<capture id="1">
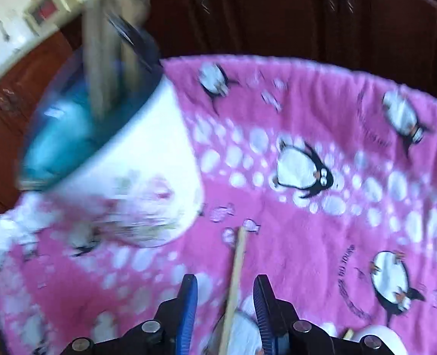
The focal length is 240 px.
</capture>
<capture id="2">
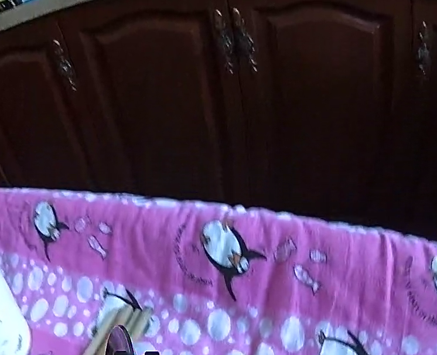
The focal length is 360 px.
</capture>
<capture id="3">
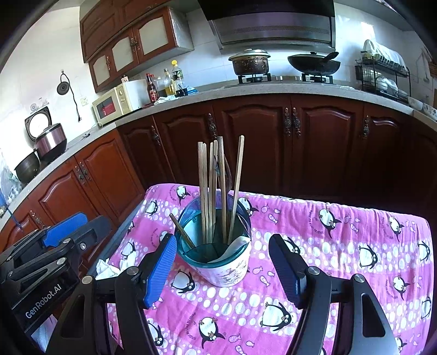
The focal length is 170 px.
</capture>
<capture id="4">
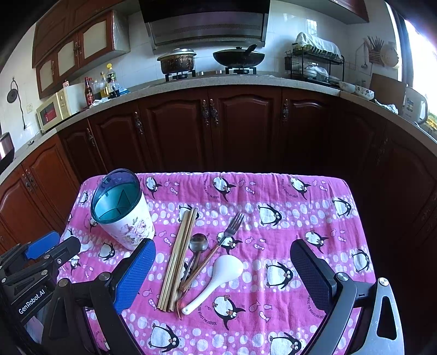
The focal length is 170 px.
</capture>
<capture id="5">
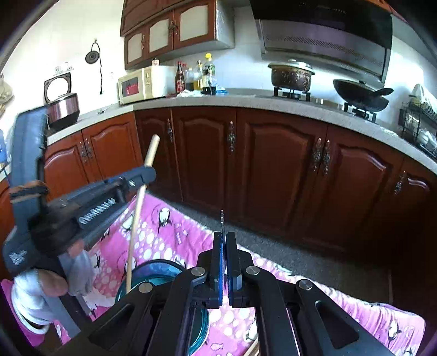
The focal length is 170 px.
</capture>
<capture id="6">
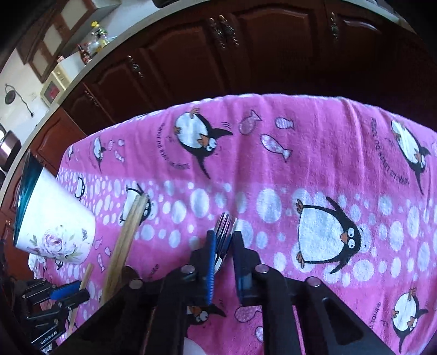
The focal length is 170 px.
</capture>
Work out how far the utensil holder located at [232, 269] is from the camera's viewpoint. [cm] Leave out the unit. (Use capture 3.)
22.9
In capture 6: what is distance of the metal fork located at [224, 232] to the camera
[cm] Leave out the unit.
12.6
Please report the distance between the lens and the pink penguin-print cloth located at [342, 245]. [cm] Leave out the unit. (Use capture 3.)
27.1
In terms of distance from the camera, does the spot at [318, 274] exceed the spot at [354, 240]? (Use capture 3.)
no
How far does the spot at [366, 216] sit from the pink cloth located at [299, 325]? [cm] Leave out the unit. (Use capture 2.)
78.0
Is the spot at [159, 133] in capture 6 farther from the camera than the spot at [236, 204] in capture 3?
no
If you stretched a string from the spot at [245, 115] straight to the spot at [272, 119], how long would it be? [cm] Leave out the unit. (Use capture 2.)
6.4
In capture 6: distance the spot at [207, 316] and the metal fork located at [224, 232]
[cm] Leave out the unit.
6.8
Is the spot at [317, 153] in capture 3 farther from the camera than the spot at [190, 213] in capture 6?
yes
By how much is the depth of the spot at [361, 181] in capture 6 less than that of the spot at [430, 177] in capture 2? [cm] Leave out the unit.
75.0
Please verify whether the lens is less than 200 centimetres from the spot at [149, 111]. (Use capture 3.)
yes
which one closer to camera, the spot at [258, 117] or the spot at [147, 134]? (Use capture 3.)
spot at [258, 117]
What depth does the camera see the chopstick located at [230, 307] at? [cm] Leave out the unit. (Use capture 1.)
14.0
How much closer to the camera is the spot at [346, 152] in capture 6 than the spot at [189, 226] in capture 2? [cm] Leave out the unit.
21.1
